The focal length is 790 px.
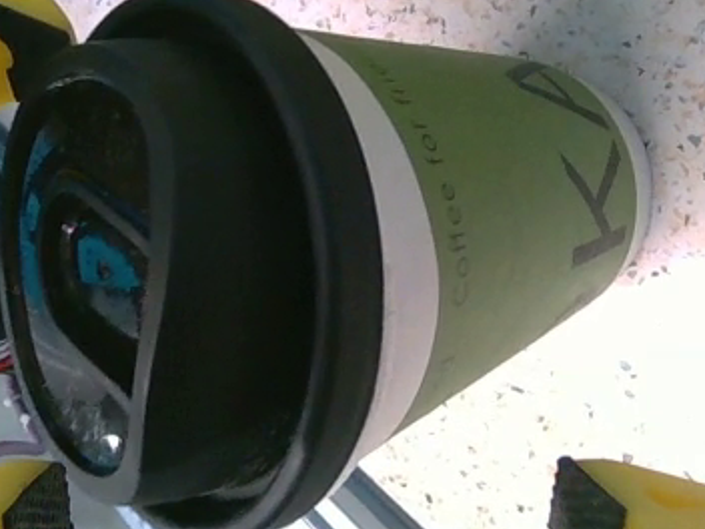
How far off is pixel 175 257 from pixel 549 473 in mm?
165

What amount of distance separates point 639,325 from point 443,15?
98 millimetres

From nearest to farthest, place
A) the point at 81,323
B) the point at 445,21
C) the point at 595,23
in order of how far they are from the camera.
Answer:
the point at 81,323 < the point at 595,23 < the point at 445,21

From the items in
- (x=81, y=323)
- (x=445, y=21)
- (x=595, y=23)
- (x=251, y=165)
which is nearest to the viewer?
(x=251, y=165)

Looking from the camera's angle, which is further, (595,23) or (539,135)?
(595,23)

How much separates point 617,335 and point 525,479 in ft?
0.18

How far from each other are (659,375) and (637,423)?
1.5cm

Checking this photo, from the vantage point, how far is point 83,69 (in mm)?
103

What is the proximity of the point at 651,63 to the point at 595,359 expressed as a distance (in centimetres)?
7.5

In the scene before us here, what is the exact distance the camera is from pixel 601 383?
8.16 inches

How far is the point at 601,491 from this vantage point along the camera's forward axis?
83 millimetres

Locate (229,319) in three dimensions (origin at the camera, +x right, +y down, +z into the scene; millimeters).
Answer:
(-15, 6, 93)

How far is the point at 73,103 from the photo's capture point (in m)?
0.11

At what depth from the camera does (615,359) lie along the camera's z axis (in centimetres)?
20.3

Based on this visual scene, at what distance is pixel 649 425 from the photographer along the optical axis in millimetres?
200

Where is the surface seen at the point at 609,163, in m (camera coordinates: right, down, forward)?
(0.052, -0.021, 0.162)

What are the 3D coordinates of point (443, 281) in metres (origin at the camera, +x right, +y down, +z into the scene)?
(0.012, 0.002, 0.110)

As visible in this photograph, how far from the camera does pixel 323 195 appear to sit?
95 millimetres

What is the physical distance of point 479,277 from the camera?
0.388 ft

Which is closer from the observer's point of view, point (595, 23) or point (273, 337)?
point (273, 337)

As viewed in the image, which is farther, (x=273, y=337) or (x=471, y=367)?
(x=471, y=367)

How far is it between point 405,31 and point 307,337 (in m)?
0.15

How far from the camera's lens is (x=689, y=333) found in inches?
7.40
